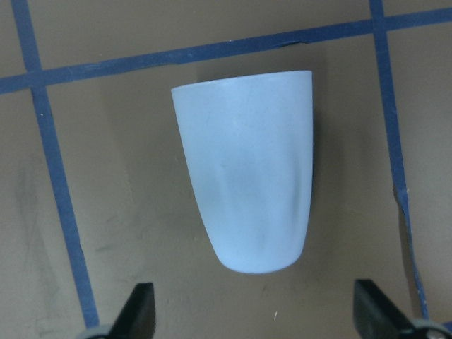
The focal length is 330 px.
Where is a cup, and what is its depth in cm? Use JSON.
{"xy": [245, 126], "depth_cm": 15.9}
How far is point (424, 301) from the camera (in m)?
0.249
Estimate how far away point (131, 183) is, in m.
0.221
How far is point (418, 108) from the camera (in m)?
0.235
